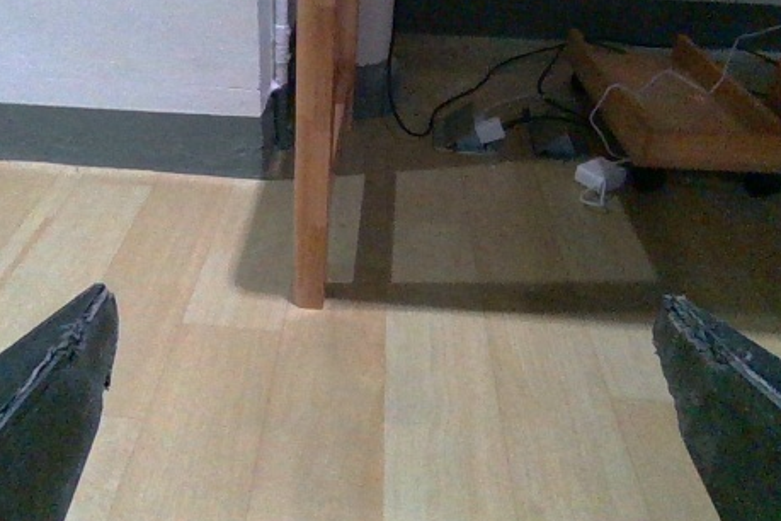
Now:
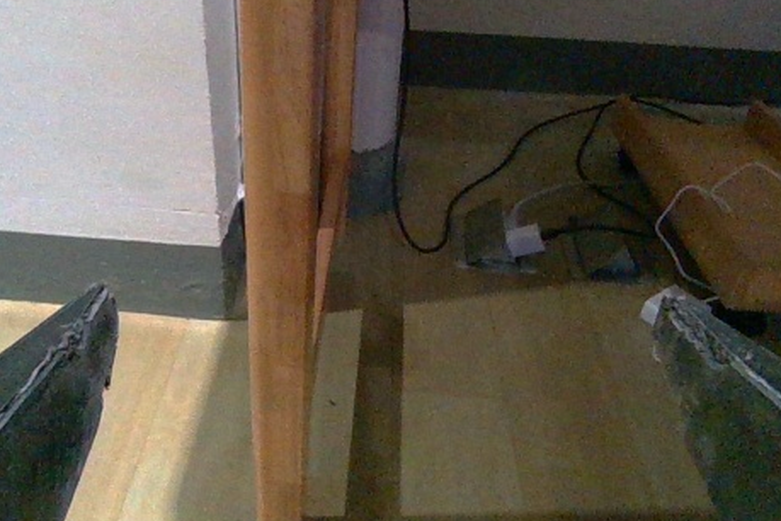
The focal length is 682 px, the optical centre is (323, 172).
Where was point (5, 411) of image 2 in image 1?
on the gripper
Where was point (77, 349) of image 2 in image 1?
on the gripper
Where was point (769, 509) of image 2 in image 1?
on the gripper
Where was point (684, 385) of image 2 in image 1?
on the gripper
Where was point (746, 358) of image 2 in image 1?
on the gripper
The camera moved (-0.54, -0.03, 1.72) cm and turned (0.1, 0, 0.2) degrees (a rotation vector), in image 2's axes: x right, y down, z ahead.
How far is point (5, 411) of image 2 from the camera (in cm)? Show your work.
Same point in image 1: it moves with the camera, so can't triangulate
Depth ≈ 7.3 cm
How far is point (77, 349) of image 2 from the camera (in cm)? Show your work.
Same point in image 1: it moves with the camera, so can't triangulate
Depth ≈ 8.7 cm
